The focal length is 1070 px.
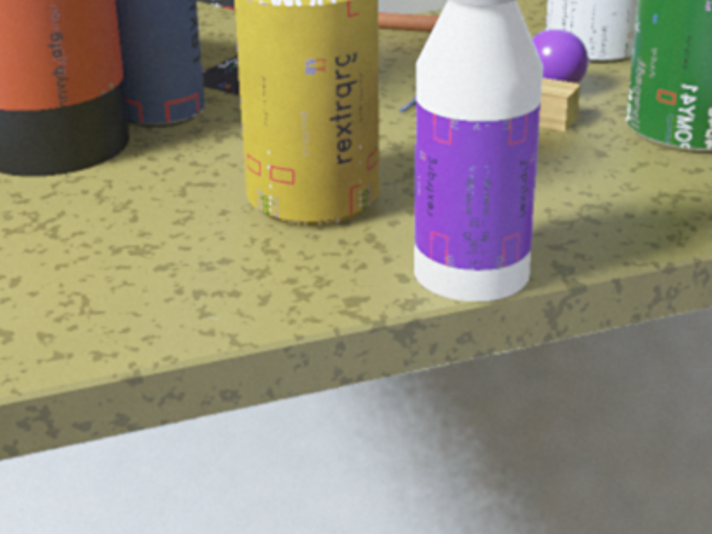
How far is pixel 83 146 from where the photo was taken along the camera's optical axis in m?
0.58

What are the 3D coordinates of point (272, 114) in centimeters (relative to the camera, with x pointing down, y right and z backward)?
(-7.1, -3.9, -49.8)

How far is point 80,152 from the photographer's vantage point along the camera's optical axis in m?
0.58

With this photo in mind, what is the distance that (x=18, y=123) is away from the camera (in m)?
0.56

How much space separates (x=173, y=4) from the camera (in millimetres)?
601

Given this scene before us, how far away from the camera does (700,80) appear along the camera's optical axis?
0.57m

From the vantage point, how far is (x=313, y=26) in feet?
1.55

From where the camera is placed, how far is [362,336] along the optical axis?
455 millimetres

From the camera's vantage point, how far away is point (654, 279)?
49.6 centimetres

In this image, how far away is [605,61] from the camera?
72.2 cm

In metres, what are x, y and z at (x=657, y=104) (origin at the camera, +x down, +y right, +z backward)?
(-0.089, 0.164, -0.593)
